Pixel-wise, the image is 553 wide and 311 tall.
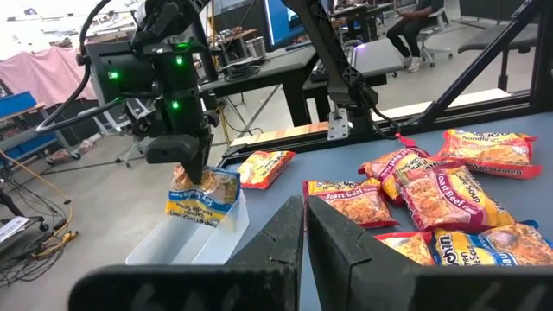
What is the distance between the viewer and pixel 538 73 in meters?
0.540

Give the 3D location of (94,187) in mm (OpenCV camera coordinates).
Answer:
(-2192, 344, 3300)

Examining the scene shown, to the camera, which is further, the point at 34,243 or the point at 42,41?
the point at 42,41

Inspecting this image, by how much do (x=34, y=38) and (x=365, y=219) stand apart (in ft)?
19.000

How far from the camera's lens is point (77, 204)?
300.2cm

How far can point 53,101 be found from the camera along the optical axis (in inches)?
169.51

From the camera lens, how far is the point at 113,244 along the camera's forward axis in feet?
7.048

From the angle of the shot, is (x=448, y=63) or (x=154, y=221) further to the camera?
(x=448, y=63)

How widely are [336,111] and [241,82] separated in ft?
1.549

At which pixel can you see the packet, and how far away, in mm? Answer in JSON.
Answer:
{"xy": [203, 198], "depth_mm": 451}

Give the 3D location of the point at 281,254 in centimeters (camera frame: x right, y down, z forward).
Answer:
(0.1, 2.1, 6.2)

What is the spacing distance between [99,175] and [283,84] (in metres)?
3.491

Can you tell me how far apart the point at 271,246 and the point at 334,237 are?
0.017 meters

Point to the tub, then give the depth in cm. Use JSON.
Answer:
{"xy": [177, 250], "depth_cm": 47.2}

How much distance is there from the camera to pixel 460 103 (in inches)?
26.78

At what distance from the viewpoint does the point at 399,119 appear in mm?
672

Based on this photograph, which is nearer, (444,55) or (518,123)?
(518,123)

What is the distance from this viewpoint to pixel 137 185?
3019 millimetres

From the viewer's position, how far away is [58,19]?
441.8cm
